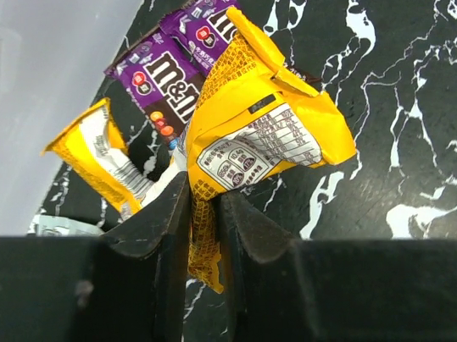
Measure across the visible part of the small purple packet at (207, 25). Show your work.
Real size: about 5.1 cm
Opposite edges: (184, 47), (235, 0)
Size in the image = sqrt((235 - 184)^2 + (47 - 0)^2) = 69 px
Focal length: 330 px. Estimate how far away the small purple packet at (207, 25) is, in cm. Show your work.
Distance = focal length * real size / size in the image = 330 * 5.1 / 69 = 24.4 cm
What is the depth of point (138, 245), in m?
0.073
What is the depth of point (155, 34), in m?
0.267
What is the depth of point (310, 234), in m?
0.218
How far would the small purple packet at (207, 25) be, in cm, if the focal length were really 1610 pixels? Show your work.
Distance = focal length * real size / size in the image = 1610 * 5.1 / 69 = 119.0 cm
